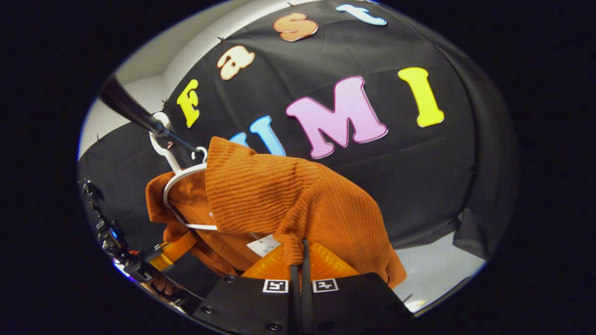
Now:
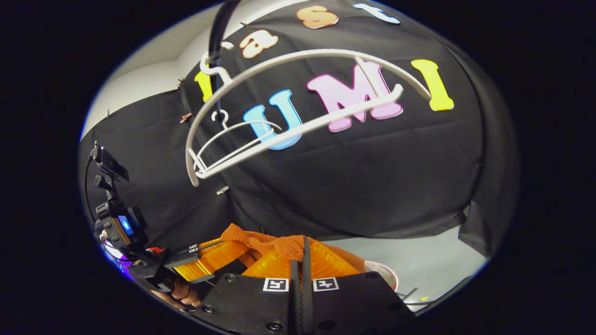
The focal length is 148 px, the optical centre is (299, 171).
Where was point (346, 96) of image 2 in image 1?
[327, 121]
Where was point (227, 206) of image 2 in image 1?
hidden
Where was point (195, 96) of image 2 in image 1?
[179, 120]
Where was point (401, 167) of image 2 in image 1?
[388, 187]
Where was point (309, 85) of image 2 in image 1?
[288, 111]
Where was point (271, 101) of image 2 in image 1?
[251, 129]
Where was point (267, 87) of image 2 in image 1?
[247, 112]
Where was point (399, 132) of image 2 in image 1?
[384, 154]
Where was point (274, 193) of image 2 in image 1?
hidden
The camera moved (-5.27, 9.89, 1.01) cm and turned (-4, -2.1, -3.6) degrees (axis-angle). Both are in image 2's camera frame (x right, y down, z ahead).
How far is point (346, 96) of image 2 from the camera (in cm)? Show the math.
Match in image 1: (327, 121)
Lens distortion: too large to triangulate
Estimated depth ≈ 54.6 cm
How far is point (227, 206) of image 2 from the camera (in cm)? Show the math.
Match in image 1: hidden, so can't triangulate
Estimated depth ≈ 109.1 cm
